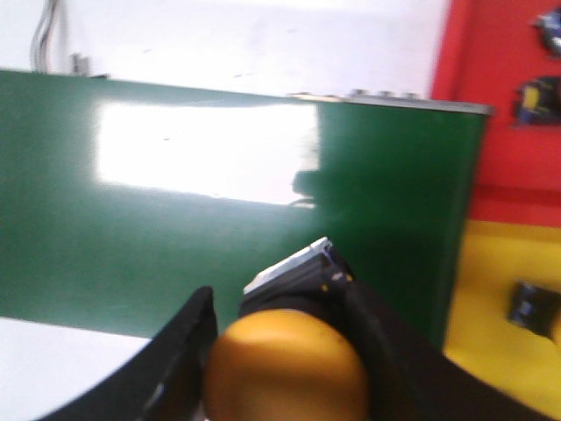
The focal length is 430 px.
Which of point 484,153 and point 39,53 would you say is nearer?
point 484,153

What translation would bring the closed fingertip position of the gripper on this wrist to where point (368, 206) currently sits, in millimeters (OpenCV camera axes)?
(46, -29, 120)

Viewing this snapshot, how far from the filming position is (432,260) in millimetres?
234

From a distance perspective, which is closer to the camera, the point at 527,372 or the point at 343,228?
the point at 343,228

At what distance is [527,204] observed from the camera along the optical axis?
0.261m

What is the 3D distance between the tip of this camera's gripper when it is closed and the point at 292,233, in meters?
0.127

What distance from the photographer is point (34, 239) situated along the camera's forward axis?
0.263 metres

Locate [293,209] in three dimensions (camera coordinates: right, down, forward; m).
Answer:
(0.005, 0.005, 0.243)

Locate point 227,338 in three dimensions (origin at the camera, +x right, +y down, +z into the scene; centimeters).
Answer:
(-1.2, 2.9, 9.0)

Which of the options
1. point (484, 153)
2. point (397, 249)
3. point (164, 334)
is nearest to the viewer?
point (164, 334)

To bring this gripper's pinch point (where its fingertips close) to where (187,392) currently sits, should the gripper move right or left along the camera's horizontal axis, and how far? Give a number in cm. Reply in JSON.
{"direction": "left", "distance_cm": 1.9}

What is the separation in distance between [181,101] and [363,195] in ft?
0.381

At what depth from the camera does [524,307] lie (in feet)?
0.883

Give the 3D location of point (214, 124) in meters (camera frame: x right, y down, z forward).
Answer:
(-0.040, -0.044, 0.245)

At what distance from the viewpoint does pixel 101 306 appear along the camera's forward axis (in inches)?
10.25

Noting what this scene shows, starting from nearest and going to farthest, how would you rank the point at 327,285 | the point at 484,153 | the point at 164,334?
1. the point at 164,334
2. the point at 327,285
3. the point at 484,153

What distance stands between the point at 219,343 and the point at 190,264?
0.166m

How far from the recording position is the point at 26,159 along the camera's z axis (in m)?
0.260

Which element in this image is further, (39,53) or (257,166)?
(39,53)

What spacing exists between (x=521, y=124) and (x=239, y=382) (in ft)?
0.853

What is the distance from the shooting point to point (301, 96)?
0.784 ft

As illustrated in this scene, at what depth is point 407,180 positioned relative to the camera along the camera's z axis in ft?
0.768

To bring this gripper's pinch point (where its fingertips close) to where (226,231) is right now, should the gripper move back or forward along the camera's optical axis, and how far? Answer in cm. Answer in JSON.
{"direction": "forward", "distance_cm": 13.1}

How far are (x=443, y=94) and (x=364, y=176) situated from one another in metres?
0.079

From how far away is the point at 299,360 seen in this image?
0.084m

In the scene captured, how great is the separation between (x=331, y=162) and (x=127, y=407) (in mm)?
188

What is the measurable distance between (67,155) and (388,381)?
0.239 meters
